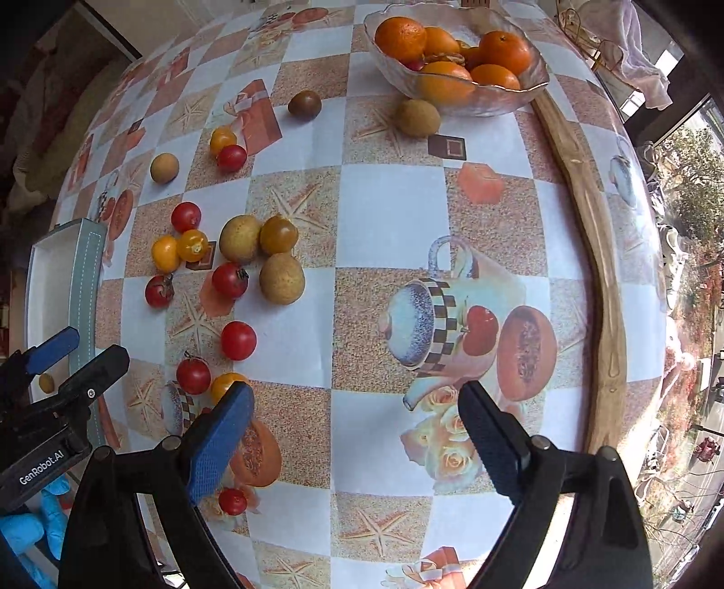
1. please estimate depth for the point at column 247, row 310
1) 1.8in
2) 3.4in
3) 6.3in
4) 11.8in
3)
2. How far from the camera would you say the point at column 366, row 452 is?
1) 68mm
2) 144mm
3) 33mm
2)
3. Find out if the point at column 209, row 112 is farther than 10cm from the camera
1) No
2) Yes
2)
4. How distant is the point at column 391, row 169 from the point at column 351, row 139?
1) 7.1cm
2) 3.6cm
2)
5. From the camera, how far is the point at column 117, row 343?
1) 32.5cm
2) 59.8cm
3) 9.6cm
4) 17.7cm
4)
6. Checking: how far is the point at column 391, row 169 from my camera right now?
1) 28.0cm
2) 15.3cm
2)
